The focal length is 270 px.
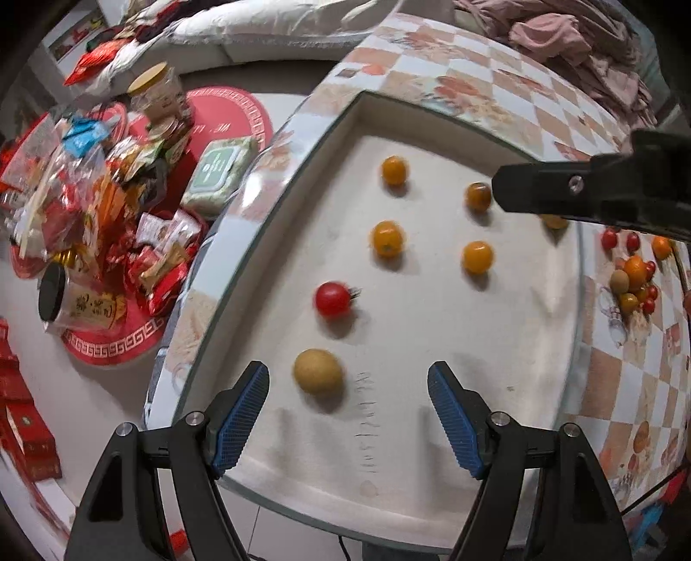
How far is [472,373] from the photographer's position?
149 mm

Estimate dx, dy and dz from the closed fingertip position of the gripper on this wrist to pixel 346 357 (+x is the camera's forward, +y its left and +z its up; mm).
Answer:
(21, 1, -2)

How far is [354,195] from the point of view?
182 mm

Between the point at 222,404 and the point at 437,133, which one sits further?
the point at 437,133

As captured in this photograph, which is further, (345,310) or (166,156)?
(166,156)

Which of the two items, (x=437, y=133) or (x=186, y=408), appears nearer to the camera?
(x=186, y=408)

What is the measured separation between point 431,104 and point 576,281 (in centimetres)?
22.0

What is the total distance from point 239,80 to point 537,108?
1434 mm

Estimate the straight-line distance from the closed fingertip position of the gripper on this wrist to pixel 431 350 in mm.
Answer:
55

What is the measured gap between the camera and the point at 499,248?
17.2cm

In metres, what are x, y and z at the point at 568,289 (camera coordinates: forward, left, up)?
(0.146, -0.162, 0.004)

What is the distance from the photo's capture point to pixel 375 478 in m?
0.13

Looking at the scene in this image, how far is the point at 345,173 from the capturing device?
0.19 metres

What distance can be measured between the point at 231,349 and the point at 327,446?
0.08 meters

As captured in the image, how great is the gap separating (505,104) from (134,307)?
2.133 ft

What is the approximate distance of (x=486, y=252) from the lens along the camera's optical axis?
0.494 feet

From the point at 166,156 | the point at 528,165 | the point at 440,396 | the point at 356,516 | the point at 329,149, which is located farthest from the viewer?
the point at 166,156

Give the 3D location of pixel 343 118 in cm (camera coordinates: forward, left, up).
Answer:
(17.1, 0.4, 13.4)

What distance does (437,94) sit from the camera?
0.22m

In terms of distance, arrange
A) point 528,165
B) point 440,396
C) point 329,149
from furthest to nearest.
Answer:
point 329,149
point 440,396
point 528,165

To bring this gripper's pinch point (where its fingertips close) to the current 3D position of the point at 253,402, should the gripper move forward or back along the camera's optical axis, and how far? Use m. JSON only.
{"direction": "back", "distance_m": 0.037}

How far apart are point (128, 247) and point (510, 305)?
511mm

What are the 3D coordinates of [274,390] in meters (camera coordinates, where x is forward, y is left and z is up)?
(0.147, 0.044, -0.057)

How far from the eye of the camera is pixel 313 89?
0.95m

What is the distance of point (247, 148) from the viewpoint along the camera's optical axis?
1.215ft

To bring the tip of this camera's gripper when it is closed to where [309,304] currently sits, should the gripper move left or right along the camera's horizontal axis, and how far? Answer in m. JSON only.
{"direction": "left", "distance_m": 0.023}

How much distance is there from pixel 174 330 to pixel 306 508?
5.85 inches
